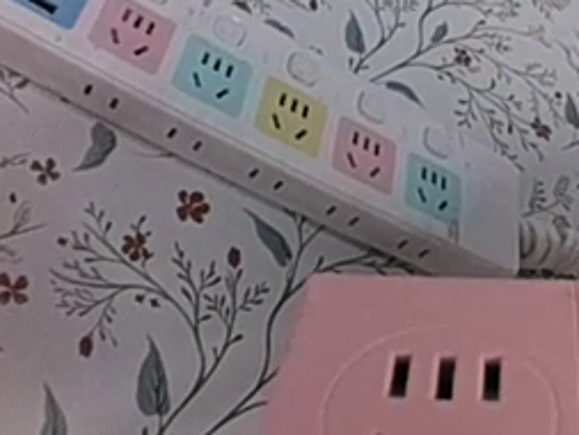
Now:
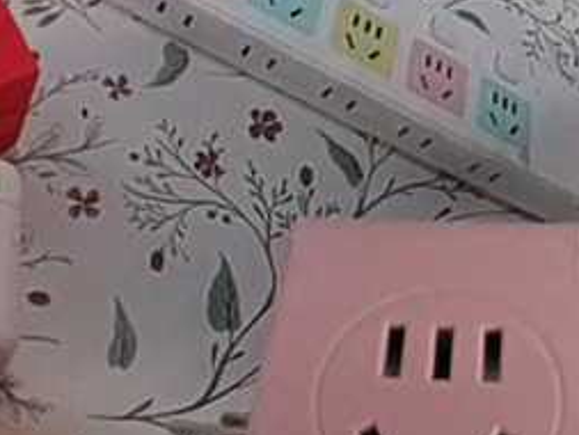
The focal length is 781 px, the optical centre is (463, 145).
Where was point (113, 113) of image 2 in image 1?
[41, 197]
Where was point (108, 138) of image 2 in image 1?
[36, 223]
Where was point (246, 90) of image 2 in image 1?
[173, 171]
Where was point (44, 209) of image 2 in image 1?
out of view
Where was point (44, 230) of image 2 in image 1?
out of view
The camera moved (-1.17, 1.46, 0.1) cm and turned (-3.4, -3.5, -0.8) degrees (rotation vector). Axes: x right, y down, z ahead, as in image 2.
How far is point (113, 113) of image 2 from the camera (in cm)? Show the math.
In image 1: (41, 197)
Lens distortion: too large to triangulate
Estimated depth ≈ 29.4 cm
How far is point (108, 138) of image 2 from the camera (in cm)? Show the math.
In image 1: (36, 223)
Lens distortion: too large to triangulate
Estimated depth ≈ 28.9 cm
